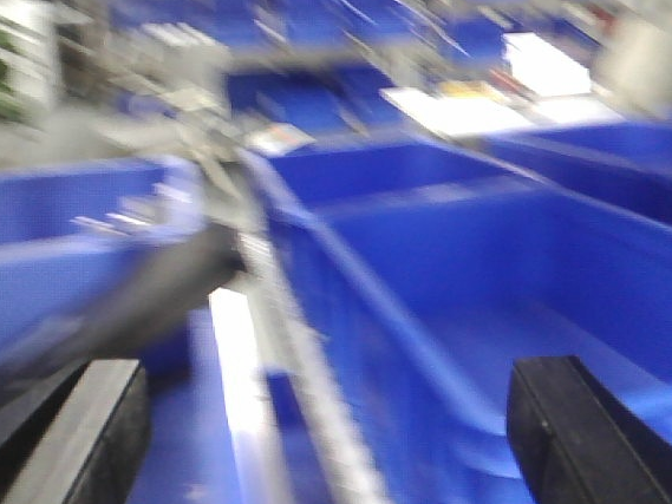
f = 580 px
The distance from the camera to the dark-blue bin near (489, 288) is 0.768 m.
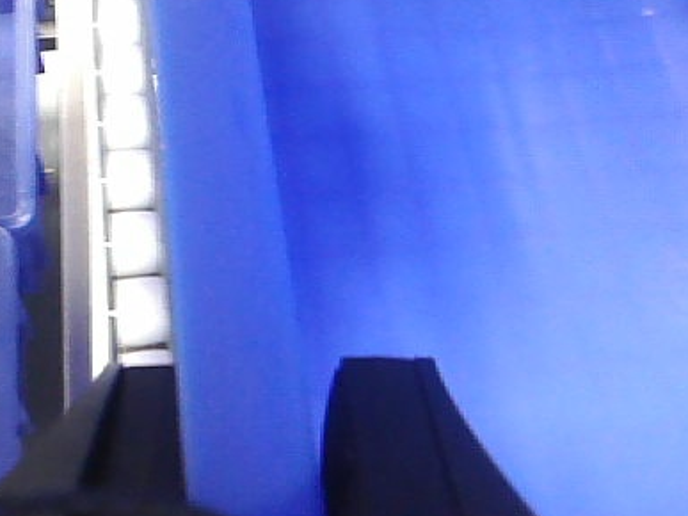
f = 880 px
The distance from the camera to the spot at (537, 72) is 0.321 m.
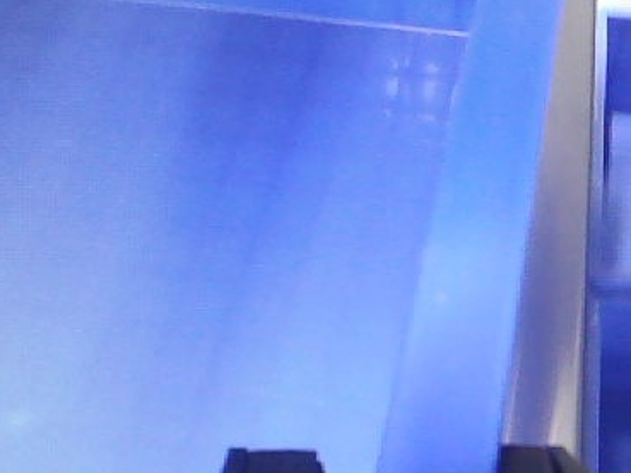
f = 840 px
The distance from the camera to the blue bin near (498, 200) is 0.144 m.
